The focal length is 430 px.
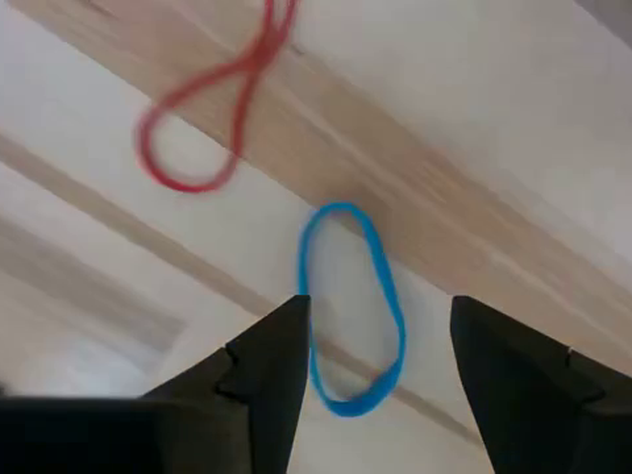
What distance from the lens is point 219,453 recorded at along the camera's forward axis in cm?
5.0

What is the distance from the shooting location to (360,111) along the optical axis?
0.13 metres

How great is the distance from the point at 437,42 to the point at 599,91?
50mm

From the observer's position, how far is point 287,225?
0.458ft

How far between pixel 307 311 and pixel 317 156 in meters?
0.05

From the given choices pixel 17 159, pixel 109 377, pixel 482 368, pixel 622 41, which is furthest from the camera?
pixel 109 377

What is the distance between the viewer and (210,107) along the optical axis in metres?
0.13

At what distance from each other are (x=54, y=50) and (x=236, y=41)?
53 mm

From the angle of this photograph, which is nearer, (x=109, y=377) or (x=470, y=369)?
(x=470, y=369)

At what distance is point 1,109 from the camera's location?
0.442ft

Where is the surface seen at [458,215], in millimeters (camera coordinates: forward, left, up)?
(134, -46, 7)

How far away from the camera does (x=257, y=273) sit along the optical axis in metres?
0.15

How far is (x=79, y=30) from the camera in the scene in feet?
0.41

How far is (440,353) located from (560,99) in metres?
0.09

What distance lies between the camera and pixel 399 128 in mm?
127

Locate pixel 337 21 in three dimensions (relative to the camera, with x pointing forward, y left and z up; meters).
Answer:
(0.119, -0.006, 0.060)

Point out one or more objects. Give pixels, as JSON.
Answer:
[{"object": "blue band", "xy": [352, 310]}]
